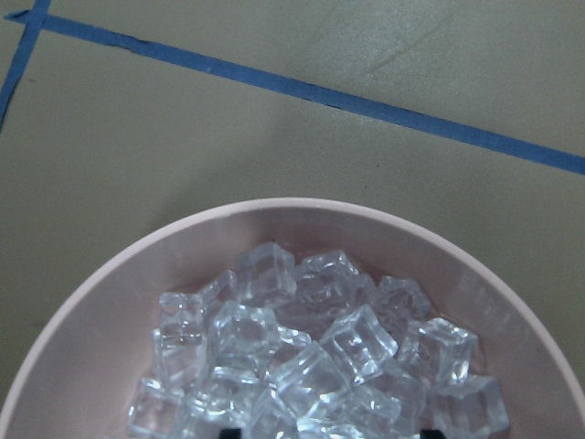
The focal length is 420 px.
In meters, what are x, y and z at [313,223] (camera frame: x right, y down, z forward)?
(0.008, 0.002, 0.161)

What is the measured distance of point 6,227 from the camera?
247 millimetres

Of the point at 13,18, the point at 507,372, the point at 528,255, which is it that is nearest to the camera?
the point at 507,372

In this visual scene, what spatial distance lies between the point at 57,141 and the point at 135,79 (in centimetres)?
6.0

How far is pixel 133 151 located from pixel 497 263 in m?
0.219

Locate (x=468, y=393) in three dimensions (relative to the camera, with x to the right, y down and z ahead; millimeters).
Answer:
(74, 74, 178)

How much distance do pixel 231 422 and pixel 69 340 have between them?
7.0cm

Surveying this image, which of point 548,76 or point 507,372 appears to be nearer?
point 507,372

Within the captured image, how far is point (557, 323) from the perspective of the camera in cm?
23.3

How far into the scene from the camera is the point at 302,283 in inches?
7.55

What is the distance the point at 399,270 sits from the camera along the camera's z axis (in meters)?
0.181

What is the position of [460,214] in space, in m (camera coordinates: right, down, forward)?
(0.095, -0.002, 0.241)

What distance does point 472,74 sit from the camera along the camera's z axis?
0.249 metres

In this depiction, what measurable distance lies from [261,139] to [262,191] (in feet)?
0.102

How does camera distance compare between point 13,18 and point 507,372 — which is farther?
point 13,18

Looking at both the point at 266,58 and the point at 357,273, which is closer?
the point at 357,273

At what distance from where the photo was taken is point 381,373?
0.181m

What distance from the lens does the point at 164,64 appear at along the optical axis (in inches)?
10.02

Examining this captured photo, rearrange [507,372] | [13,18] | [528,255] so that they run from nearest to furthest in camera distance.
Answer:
[507,372], [528,255], [13,18]

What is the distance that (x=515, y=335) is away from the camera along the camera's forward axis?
150 millimetres

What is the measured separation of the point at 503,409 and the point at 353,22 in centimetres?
21.8

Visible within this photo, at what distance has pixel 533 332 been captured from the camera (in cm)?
14.1
